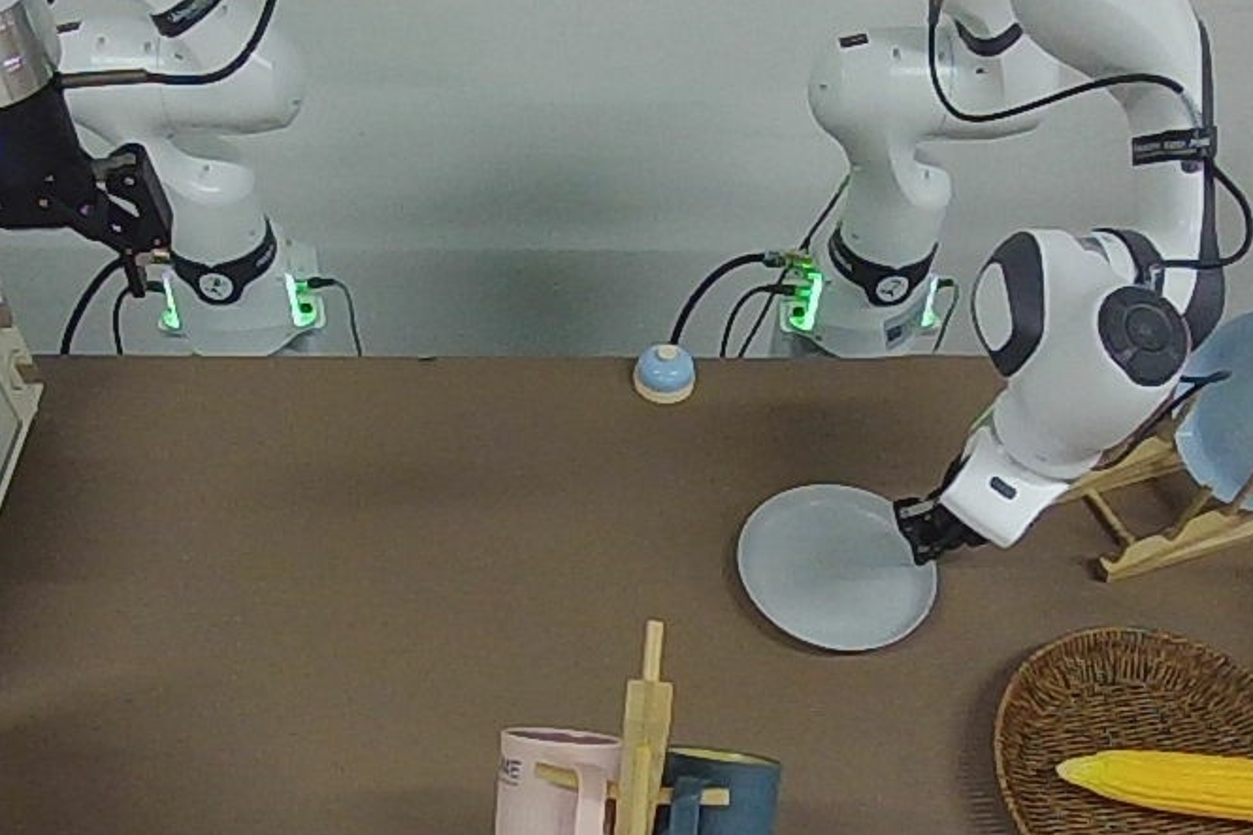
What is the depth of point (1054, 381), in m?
0.813
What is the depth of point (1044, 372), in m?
0.821
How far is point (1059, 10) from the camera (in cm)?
81.4
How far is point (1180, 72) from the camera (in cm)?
82.8
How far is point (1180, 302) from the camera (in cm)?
85.1
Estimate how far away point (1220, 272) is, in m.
0.854
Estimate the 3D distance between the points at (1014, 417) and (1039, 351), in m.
0.055
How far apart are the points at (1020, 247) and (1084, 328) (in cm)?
9.8
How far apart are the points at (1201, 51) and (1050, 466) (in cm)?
31.2
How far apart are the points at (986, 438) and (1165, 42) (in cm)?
29.9
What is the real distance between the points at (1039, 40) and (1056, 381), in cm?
26.0
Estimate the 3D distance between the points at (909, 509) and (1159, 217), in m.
0.294
